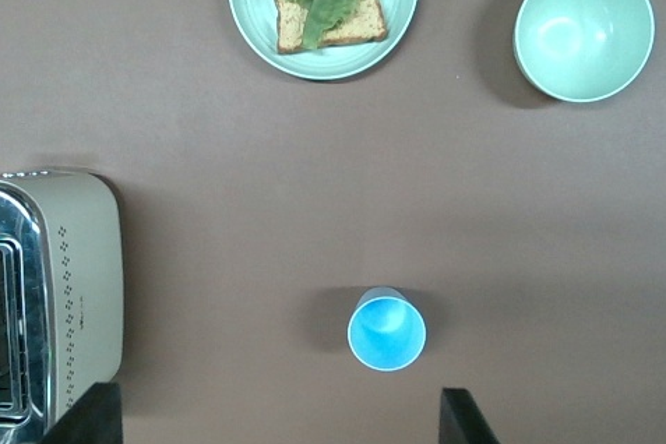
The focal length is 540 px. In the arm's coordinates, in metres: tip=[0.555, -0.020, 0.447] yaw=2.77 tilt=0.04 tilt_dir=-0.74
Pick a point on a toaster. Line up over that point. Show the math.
Toaster: at (24, 245)
Spot straight below the gripper: (320, 237)
Offset right in the picture ≈ -0.243 m
Offset up in the picture ≈ 0.019 m
Picture right, in the arm's axes = (cos(yaw), sin(yaw)) = (cos(2.77), sin(2.77)) = (-0.932, 0.363)
Picture up, in the arm's axes = (-sin(yaw), cos(yaw)) = (-0.363, -0.932)
Move = offset right * picture right + offset up * picture up = -0.243 * (-0.932, 0.363) + 0.019 * (-0.363, -0.932) = (0.220, -0.106) m
New position = tip + move = (0.555, -0.020) + (0.220, -0.106) = (0.775, -0.126) m
Length of the move = sqrt(0.220^2 + (-0.106)^2) = 0.244 m
Already lined up (within 0.02 m)? 0.244 >= 0.02, so no
